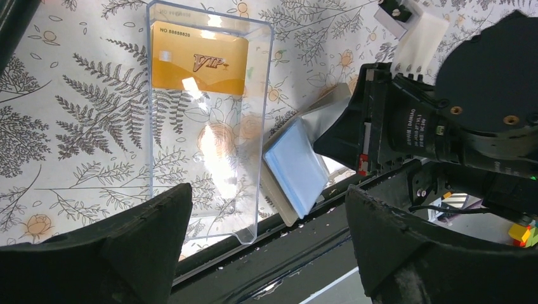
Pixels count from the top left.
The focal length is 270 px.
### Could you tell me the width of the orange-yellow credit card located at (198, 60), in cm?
5.4 centimeters

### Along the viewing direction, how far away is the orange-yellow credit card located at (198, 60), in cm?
25.0 centimeters

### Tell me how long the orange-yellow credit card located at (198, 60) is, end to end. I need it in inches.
3.4 inches

